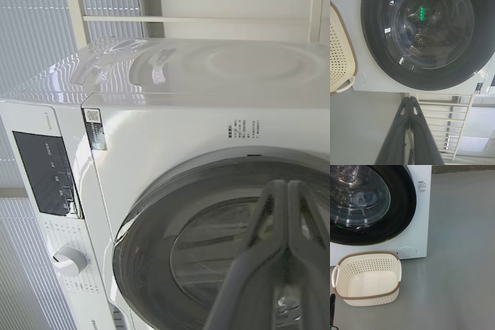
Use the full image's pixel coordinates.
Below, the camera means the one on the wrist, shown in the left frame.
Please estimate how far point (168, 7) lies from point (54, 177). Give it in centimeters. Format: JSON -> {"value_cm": 77.7}
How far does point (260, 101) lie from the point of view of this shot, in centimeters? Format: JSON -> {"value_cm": 48.1}
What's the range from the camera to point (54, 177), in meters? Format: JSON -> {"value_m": 0.616}
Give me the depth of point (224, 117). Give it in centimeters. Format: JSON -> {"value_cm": 48.5}
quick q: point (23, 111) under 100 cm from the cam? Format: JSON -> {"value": true}
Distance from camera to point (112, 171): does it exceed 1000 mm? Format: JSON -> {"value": false}
